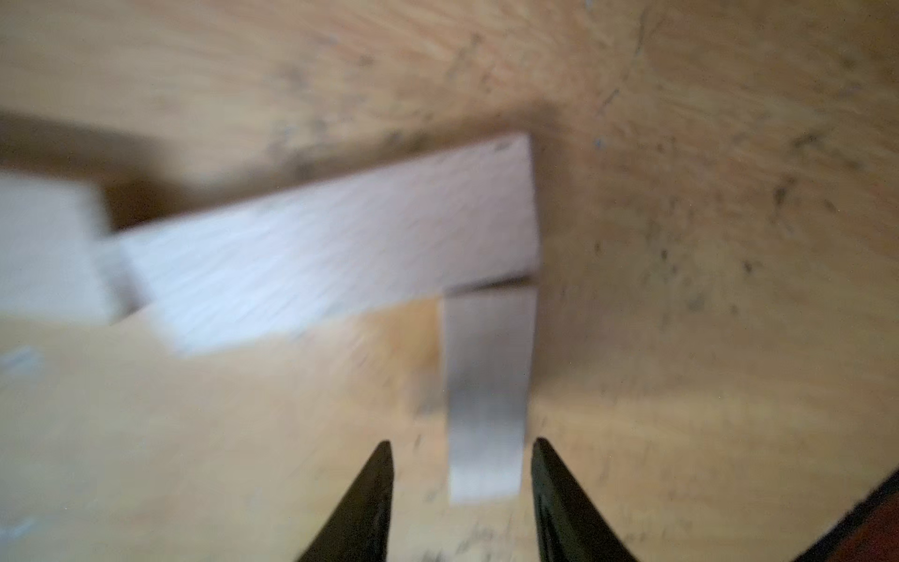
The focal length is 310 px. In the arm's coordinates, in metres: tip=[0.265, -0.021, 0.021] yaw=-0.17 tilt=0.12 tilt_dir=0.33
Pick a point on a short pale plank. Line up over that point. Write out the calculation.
Short pale plank: pixel (487, 389)
Where the gripper would land: (455, 450)
Error right in the picture ≈ 0.008 m
Error up in the picture ≈ 0.023 m
Picture right, in the arm's axes = (cos(yaw), sin(yaw)) = (cos(-0.17), sin(-0.17)) = (0.986, -0.169)
Picture up, in the arm's axes = (-sin(yaw), cos(yaw)) = (0.169, 0.986)
Move = error right × picture right + error up × picture up = 0.008 × (0.986, -0.169) + 0.023 × (0.169, 0.986) = (0.012, 0.021) m
New position = tip + move = (0.265, -0.021) + (0.012, 0.021) = (0.277, 0.000) m
Length of the move = √(0.012² + 0.021²) = 0.024 m
Lined up already (within 0.02 m)? 0.024 ≥ 0.02, so no
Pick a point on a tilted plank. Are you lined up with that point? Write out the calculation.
Tilted plank: pixel (331, 244)
Where the gripper would land: (455, 450)
Error right in the picture ≈ -0.028 m
Error up in the picture ≈ 0.063 m
Picture right, in the arm's axes = (cos(yaw), sin(yaw)) = (cos(-0.17), sin(-0.17)) = (0.986, -0.169)
Picture up, in the arm's axes = (-sin(yaw), cos(yaw)) = (0.169, 0.986)
Move = error right × picture right + error up × picture up = -0.028 × (0.986, -0.169) + 0.063 × (0.169, 0.986) = (-0.017, 0.067) m
New position = tip + move = (0.265, -0.021) + (-0.017, 0.067) = (0.248, 0.046) m
Length of the move = √((-0.017)² + 0.067²) = 0.069 m
Lined up (within 0.02 m)? 0.069 ≥ 0.02, so no
